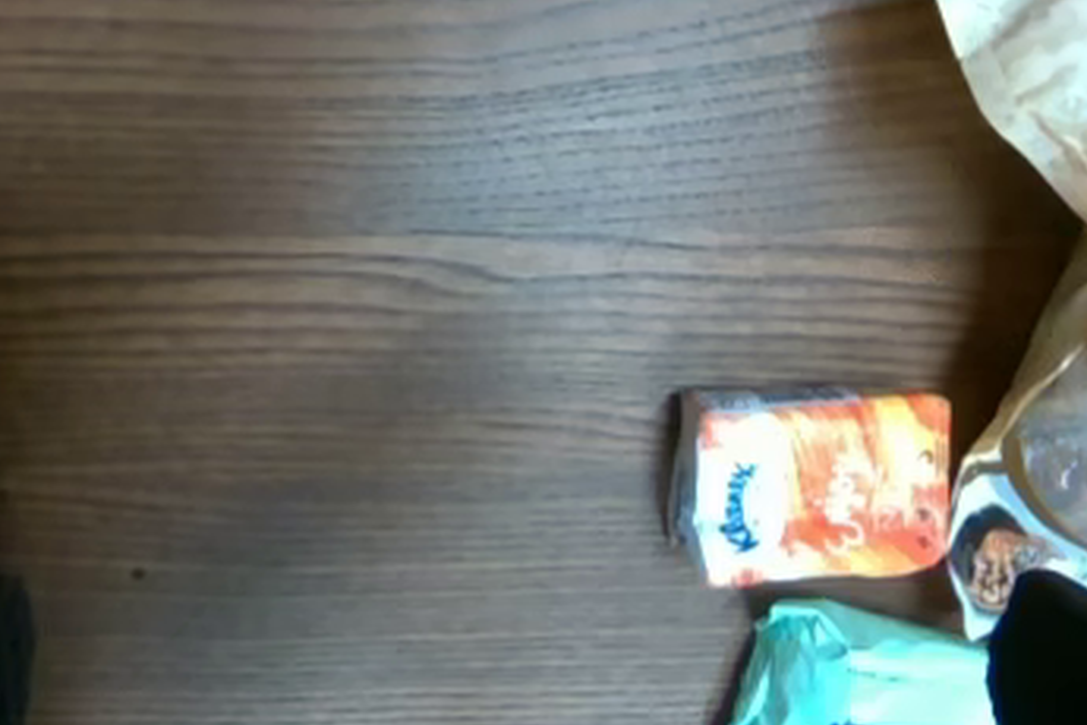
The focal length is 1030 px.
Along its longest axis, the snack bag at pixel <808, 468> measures 3.1 in.
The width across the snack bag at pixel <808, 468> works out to 2.1 in.
